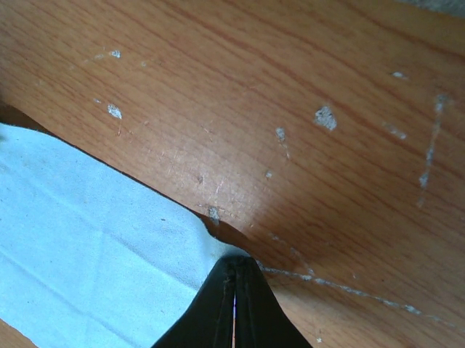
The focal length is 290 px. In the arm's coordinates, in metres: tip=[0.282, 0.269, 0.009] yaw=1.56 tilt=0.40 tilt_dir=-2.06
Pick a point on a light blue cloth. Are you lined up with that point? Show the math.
Light blue cloth: pixel (105, 261)
Where the gripper would land: (238, 267)
Offset right in the image ~ -0.060 m
Offset up in the image ~ -0.012 m (as if seen from straight overhead; perspective puts the point's pixel above the landing spot)
Image right, in the arm's axes = (cos(yaw), sin(yaw)) = (cos(1.56), sin(1.56)) = (0.011, 1.000)
Image up, in the arm's axes = (-sin(yaw), cos(yaw)) = (-1.000, 0.011)
Move = offset right * image right + offset up * image up = -0.060 * (0.011, 1.000) + (-0.012) * (-1.000, 0.011) = (0.011, -0.060) m
New position = tip + move = (0.282, 0.269) + (0.011, -0.060) = (0.293, 0.209) m
Length of the move = sqrt(0.011**2 + (-0.060)**2) = 0.061 m
Lined up (within 0.02 m)? 0.061 >= 0.02, so no
